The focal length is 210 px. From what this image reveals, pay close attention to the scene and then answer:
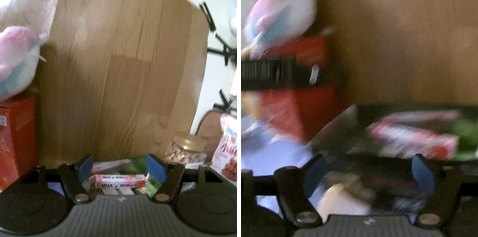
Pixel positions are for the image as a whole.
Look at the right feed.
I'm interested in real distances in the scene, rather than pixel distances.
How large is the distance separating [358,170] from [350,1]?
0.950 feet

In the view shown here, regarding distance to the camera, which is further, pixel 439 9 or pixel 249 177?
pixel 439 9

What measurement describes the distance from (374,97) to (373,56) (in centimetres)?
8.4

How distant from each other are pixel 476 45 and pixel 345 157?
219mm

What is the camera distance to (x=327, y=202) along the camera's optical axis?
0.203 metres

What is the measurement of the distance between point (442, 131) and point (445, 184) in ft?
0.722

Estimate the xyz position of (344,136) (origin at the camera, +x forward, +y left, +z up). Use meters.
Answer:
(0.290, 0.022, -0.025)

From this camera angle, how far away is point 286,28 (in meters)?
0.323

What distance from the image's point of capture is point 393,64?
0.339 metres

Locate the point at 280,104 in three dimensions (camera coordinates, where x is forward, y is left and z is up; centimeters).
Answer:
(40.0, 16.1, 2.7)

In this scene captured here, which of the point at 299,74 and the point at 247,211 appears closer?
the point at 247,211

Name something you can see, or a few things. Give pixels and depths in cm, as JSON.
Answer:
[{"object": "open dark tin", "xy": [429, 108], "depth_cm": 27.3}, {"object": "small white cup", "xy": [343, 202], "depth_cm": 20.3}]

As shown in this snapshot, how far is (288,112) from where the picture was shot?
15.32 inches

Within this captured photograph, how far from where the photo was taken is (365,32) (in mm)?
343

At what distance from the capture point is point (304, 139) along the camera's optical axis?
39.4cm

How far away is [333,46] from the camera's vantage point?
0.410 m

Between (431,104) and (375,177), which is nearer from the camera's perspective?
(375,177)

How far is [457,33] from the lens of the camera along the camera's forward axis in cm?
23.9
